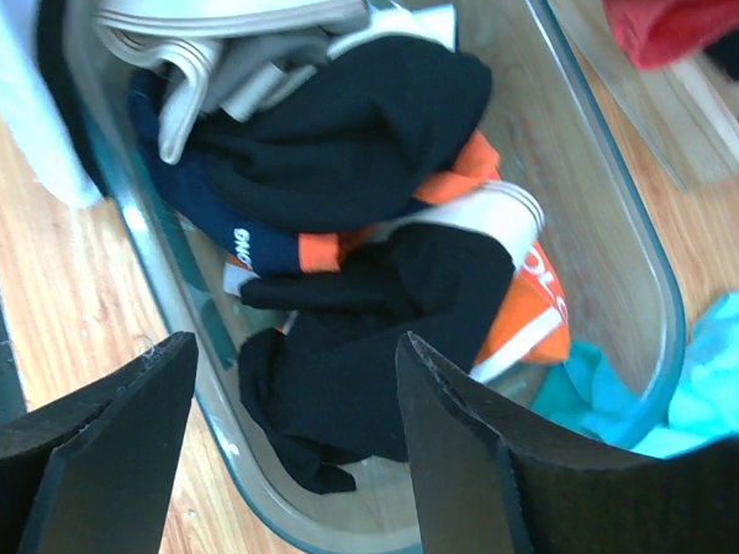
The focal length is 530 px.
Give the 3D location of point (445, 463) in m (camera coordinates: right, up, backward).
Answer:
(0.013, -0.032, -0.093)

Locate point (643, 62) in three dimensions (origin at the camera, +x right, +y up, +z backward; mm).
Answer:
(144, 114, -296)

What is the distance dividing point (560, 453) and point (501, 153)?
326 millimetres

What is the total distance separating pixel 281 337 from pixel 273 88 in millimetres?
132

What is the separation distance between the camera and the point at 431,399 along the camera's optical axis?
0.339 feet

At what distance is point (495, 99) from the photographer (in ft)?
1.201

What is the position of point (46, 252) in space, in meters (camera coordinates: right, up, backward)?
(-0.202, 0.015, -0.313)

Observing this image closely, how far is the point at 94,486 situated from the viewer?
0.076 meters

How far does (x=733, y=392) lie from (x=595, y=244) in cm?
13.8

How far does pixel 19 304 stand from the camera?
0.306 meters

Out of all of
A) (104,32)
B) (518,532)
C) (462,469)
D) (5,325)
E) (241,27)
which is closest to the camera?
(518,532)

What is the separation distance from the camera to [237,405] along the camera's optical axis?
0.256 meters

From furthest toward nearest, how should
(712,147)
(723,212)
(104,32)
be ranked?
(723,212), (712,147), (104,32)

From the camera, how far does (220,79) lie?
247 mm

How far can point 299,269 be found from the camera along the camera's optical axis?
0.268 m

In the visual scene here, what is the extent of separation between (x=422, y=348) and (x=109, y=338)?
10.04 inches

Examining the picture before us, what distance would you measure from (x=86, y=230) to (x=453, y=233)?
226 millimetres

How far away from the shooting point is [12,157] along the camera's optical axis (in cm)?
31.4

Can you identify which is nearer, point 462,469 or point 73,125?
point 462,469

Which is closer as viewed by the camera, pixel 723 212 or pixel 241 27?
pixel 241 27

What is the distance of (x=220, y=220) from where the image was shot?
0.267 m

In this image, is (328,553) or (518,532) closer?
(518,532)

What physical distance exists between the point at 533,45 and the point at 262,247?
0.191m
